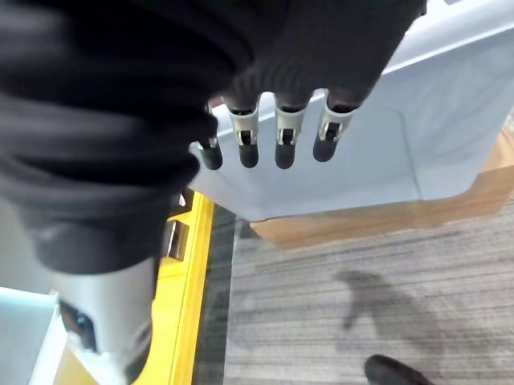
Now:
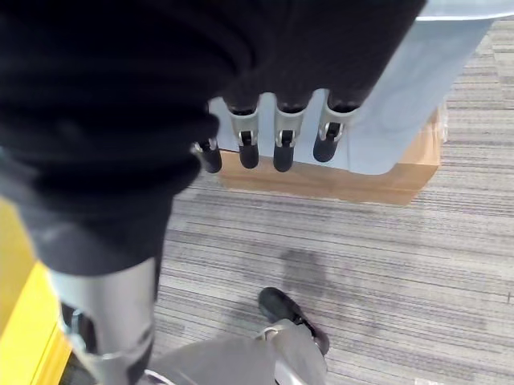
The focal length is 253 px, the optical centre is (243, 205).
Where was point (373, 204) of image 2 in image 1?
[457, 222]
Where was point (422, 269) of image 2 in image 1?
out of view
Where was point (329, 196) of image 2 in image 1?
[401, 229]
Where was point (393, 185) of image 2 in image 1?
[474, 197]
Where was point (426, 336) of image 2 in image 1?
out of view
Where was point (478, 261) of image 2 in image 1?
out of view
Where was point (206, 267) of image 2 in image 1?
[290, 346]
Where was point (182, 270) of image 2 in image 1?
[266, 356]
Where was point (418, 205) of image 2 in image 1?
[512, 209]
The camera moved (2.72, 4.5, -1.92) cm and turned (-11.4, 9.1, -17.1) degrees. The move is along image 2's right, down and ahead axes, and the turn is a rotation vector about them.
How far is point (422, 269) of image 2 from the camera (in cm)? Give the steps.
In image 1: out of view, so can't triangulate
Estimated depth ≈ 54.0 cm
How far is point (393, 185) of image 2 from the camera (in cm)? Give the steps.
In image 1: (474, 197)
Lens distortion: small
Without the rotation = (474, 197) rotated by (11.4, -9.1, 17.1) degrees = (410, 206)
Disparity in y = 206 − 185 = 21 px
Pixels from centre = 206 − 205 = 1 px
Depth = (focal length × move down − pixels from centre × move ahead) / disparity = (253 × 4.5 − 1 × (-1.92)) / 21 = (1138.5 − (-1.92)) / 21 = 1140.42 / 21 = 54.3 cm
